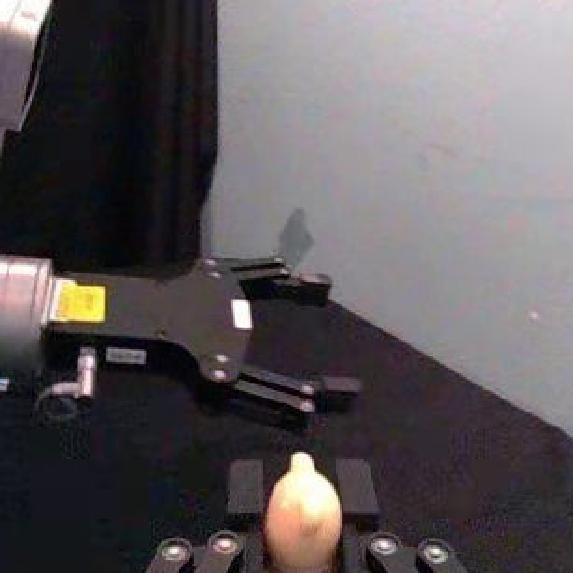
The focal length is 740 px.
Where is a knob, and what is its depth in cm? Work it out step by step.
Position in the image: (305, 519)
Opposite edges: (265, 514), (342, 514)
Span in pixels = 342 - 265 = 77 px
Physical span ≈ 1.5 cm
Depth = focal length * physical span / span in pixels = 740 * 1.5 / 77 = 14.4 cm
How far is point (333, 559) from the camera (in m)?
0.14
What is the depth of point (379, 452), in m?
0.50
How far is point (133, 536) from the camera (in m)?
0.40
